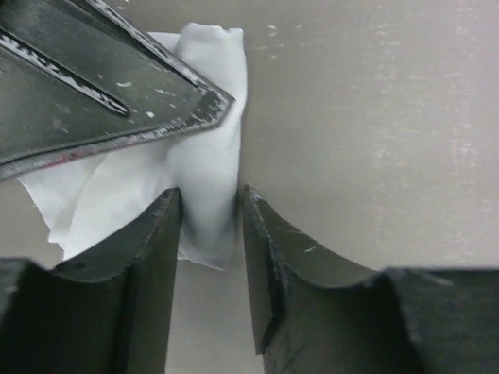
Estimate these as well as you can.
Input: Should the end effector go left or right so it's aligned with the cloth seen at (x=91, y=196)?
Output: Left.
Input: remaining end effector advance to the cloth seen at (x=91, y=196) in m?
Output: Roughly 0.013 m.
